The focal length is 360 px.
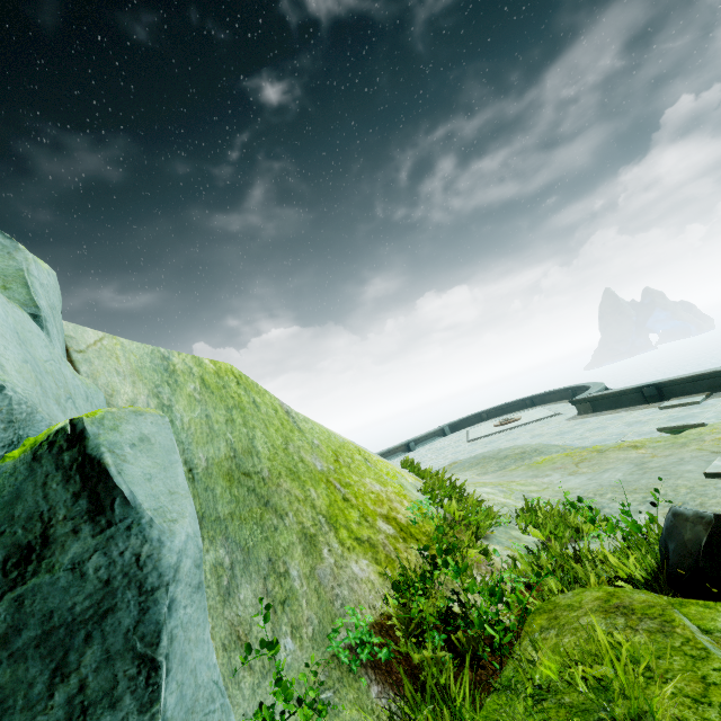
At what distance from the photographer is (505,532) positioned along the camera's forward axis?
5.64 m

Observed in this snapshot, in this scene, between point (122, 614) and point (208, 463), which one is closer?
point (122, 614)

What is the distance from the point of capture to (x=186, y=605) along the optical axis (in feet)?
8.03

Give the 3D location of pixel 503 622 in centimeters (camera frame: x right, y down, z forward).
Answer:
(136, 250, 344)

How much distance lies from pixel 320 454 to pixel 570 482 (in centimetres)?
648

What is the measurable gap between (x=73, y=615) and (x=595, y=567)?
178 inches

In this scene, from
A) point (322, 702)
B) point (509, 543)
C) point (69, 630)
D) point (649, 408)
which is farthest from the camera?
point (649, 408)

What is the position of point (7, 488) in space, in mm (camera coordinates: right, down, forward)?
(-2321, 840, 2369)

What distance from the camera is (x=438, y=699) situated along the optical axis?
2.79 meters

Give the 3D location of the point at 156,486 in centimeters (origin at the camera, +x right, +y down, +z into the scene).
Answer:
(-151, 93, 266)

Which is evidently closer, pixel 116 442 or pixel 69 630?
pixel 69 630

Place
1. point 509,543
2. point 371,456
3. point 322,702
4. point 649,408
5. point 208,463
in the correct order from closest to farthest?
point 322,702 → point 208,463 → point 509,543 → point 371,456 → point 649,408

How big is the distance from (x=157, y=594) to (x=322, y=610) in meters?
1.84

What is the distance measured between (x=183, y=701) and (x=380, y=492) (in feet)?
11.0

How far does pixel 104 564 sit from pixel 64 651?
453mm

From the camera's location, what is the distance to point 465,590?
3592 millimetres

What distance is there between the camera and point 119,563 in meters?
2.31

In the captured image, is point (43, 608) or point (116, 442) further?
point (116, 442)

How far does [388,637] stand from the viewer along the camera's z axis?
11.3 feet

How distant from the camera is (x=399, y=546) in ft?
14.7

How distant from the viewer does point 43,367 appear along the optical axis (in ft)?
10.9

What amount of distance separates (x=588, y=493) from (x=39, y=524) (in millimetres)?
8623

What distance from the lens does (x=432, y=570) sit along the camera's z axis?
12.2 feet
